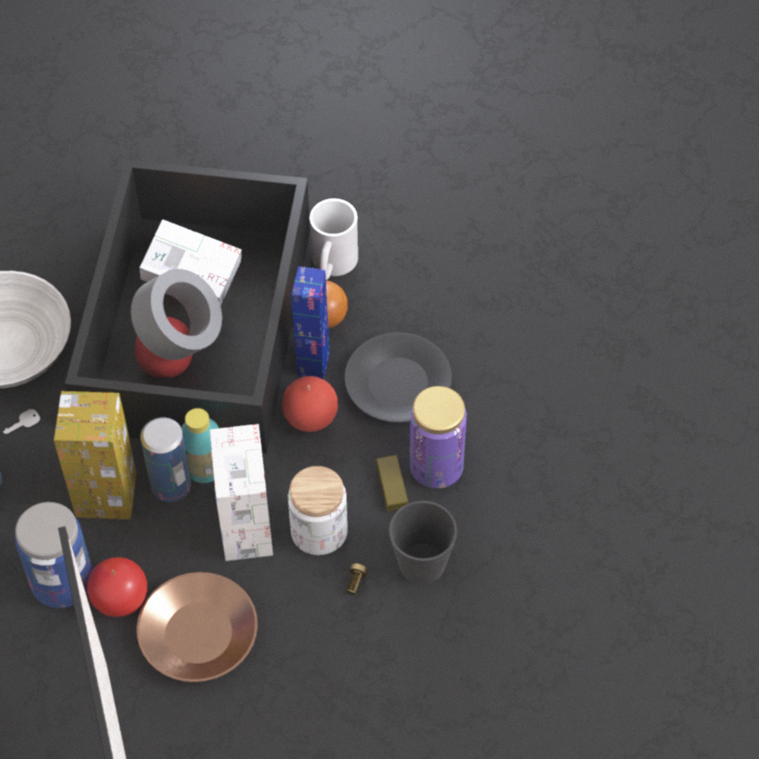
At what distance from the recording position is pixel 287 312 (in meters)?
2.61

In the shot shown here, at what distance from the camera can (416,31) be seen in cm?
298.3

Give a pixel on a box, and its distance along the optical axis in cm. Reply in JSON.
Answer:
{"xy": [310, 322], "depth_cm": 251.4}

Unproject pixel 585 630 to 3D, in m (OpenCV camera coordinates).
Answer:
(0.261, 0.318, 2.420)

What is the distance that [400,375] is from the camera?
262.7cm

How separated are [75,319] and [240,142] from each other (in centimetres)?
39.1

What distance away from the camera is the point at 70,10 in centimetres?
301.2

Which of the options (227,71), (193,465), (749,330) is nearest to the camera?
(193,465)

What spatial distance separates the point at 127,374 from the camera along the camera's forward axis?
2.63 meters

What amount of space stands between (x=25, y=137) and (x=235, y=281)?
1.395ft

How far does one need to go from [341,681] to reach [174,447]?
36.2cm

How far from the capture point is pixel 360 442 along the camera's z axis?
2574 mm

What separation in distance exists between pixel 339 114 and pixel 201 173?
30.8cm

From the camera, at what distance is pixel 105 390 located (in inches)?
97.83

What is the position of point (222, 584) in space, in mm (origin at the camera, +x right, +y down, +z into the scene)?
(-201, 261, 2437)

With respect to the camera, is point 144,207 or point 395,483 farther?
point 144,207

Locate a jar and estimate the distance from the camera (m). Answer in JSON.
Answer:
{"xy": [437, 437], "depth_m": 2.423}

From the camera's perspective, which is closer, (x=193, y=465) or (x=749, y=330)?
(x=193, y=465)

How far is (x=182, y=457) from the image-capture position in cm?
245.3
